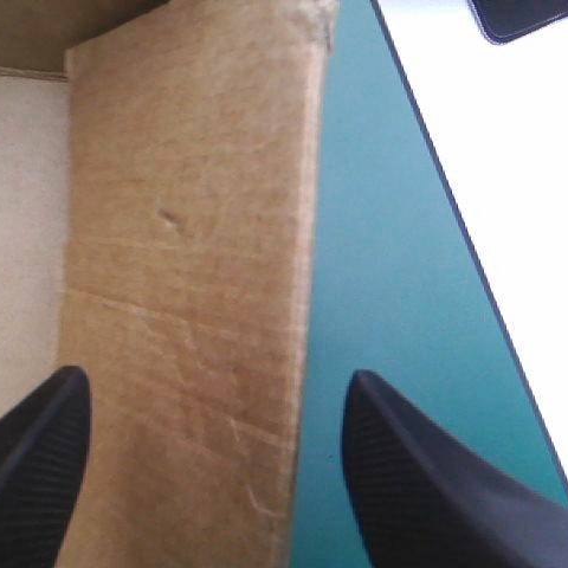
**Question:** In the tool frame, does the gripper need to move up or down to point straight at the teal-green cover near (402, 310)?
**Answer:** down

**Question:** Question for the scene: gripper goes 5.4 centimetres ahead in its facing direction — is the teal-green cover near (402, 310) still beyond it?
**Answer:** yes

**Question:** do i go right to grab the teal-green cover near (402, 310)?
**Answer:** yes

